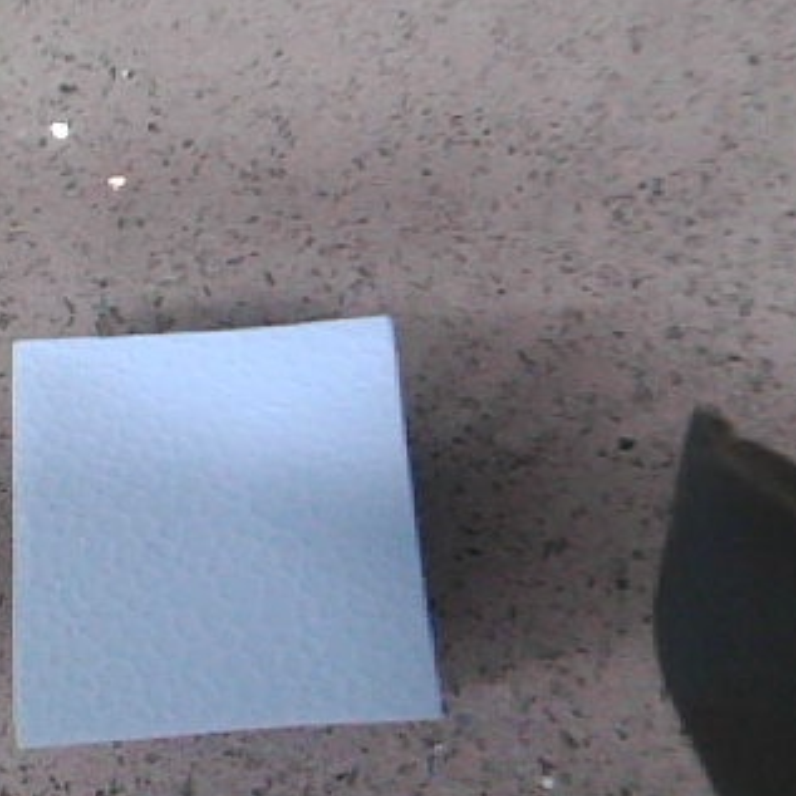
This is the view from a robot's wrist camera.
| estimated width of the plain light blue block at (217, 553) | 6 cm |
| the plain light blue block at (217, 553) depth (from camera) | 18 cm |
